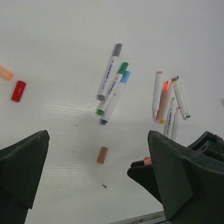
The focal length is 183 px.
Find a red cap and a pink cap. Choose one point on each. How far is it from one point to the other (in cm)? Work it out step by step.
Red cap: pixel (18, 91), depth ~ 26.6 cm
Pink cap: pixel (147, 161), depth ~ 26.1 cm
Gap across the image ~ 21.3 cm
Depth gap = 26.6 - 26.1 = 0.5 cm
Distance = sqrt(gap across the image**2 + depth gap**2) = sqrt(21.3**2 + 0.5**2) = 21.3 cm
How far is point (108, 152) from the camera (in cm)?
35.0
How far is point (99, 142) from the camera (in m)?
0.34
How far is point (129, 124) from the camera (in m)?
0.38
